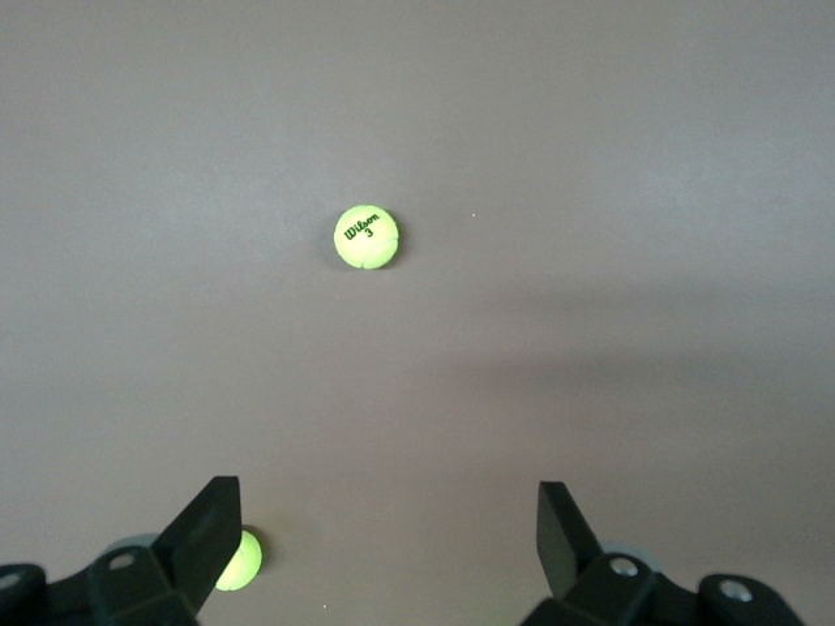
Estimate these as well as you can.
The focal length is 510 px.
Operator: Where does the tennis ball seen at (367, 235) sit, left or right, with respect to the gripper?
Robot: That's left.
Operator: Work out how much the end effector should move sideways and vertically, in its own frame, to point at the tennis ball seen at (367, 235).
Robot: It's 1.8 inches left and 4.6 inches up in the gripper's frame.
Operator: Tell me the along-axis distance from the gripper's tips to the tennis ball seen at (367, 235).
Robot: Looks like 14.6 inches.
